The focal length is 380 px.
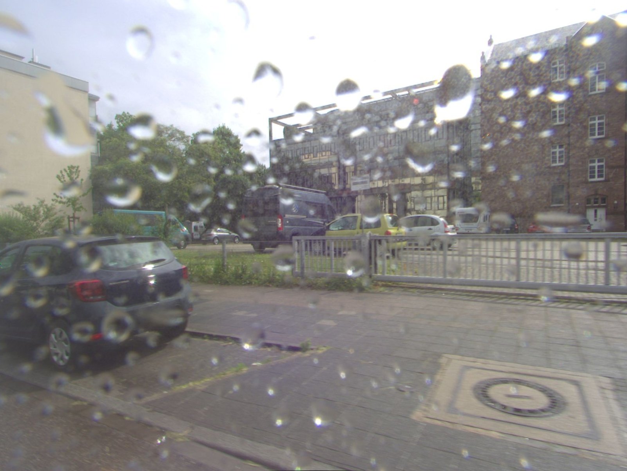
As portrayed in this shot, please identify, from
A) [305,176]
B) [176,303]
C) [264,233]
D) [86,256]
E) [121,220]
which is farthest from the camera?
[305,176]

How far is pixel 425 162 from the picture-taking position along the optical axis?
44.3m

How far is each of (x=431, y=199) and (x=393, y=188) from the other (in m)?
4.76

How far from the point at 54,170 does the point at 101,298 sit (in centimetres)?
3856

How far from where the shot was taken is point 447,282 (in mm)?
7958

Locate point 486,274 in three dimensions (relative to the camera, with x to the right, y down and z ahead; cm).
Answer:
(420, 90, 930)

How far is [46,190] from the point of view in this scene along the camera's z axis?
3505 cm

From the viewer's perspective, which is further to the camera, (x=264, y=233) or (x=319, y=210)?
(x=319, y=210)

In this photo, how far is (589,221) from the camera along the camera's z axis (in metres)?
35.9

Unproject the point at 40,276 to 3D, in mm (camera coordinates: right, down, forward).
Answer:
(-3265, 477, 4596)

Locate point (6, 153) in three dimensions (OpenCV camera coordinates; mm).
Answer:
(-25843, -6652, 32523)

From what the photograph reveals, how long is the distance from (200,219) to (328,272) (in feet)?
154

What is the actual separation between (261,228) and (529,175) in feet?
111

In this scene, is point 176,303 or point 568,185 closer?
point 176,303

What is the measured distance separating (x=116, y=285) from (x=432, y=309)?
186 inches

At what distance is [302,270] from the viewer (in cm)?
915

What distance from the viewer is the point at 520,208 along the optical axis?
3932cm

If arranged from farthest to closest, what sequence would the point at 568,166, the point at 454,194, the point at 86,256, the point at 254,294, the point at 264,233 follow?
1. the point at 454,194
2. the point at 568,166
3. the point at 264,233
4. the point at 254,294
5. the point at 86,256

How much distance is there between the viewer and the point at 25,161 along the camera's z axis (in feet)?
111

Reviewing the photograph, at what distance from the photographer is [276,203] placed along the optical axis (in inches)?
571

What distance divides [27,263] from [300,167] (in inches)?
1960

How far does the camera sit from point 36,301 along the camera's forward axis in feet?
14.7

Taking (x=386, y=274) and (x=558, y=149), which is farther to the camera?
(x=558, y=149)
